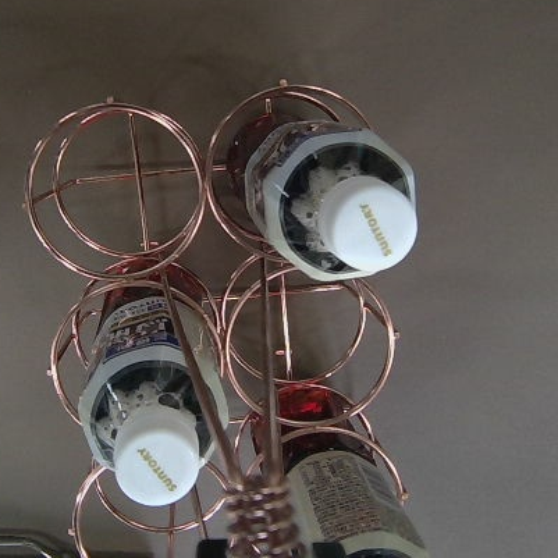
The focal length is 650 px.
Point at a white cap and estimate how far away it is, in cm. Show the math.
Position in the image: (368, 220)
Opposite edges: (322, 201), (411, 245)
Apparent size = sqrt((411 - 322)**2 + (245 - 201)**2) = 99 px
Physical size ~ 3.6 cm
Depth = focal length * physical size / apparent size = 650 * 3.6 / 99 = 23.6 cm
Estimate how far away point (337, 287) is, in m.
0.439
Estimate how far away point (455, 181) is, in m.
0.422
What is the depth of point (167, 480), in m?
0.236
